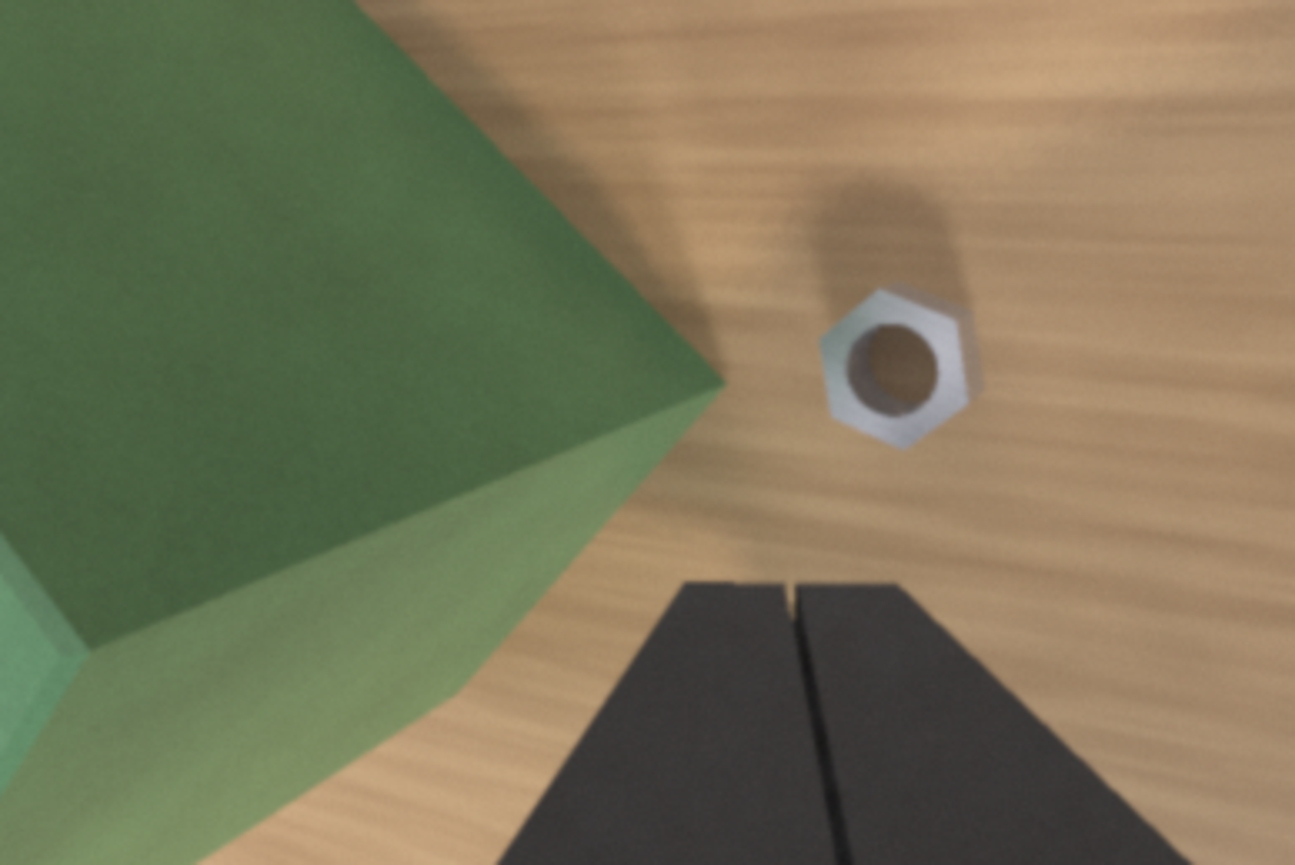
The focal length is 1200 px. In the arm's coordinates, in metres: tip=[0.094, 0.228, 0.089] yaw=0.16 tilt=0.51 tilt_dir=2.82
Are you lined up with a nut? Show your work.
Nut: at (862, 385)
Going straight down, the gripper lands at: (892, 538)
Error right in the image ~ -0.003 m
Error up in the image ~ 0.016 m
Image right, in the arm's axes = (cos(yaw), sin(yaw)) = (cos(0.16), sin(0.16)) = (0.987, 0.159)
Image up, in the arm's axes = (-sin(yaw), cos(yaw)) = (-0.159, 0.987)
Move = error right * image right + error up * image up = -0.003 * (0.987, 0.159) + 0.016 * (-0.159, 0.987) = (-0.006, 0.015) m
Goal = tip + move = (0.094, 0.228) + (-0.006, 0.015) = (0.088, 0.243) m
Distance to move = sqrt((-0.006)**2 + 0.015**2) = 0.016 m
Lined up (within 0.02 m)? 0.016 < 0.02, so yes
